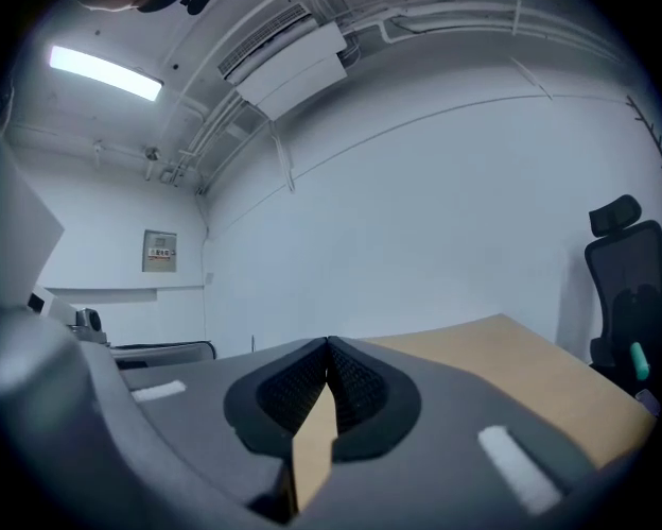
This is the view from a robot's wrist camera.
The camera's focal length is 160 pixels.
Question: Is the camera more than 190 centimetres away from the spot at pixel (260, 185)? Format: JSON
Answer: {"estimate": false}

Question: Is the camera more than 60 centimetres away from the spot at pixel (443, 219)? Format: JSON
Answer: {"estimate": true}

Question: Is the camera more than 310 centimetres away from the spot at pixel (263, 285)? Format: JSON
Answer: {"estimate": false}

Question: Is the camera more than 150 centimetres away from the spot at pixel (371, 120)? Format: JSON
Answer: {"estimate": false}

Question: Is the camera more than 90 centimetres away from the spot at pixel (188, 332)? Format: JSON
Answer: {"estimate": true}

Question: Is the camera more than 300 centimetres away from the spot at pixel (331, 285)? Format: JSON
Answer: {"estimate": false}

